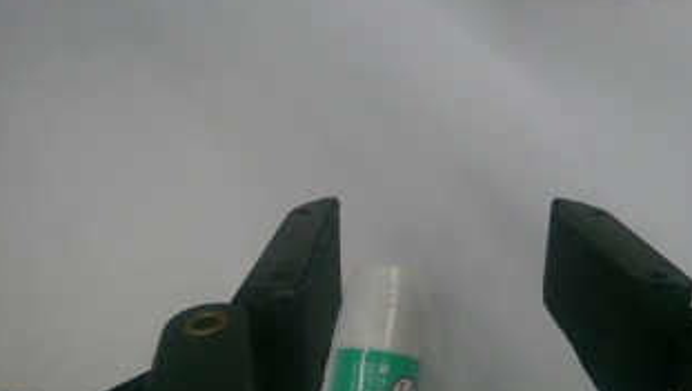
camera range to the surface at (x=172, y=232) (meters) = 0.180
distance camera to the glue stick at (x=376, y=381) (meters) = 0.128
shallower of the surface at (x=370, y=48) and the surface at (x=356, y=293) = surface at (x=356, y=293)
the surface at (x=278, y=68) depth value (meters) = 0.212
the surface at (x=255, y=100) distance to camera (meters) = 0.205
est. distance the glue stick at (x=376, y=381) to the surface at (x=553, y=9) (meters) = 0.185
depth at the surface at (x=553, y=9) (meters) = 0.217
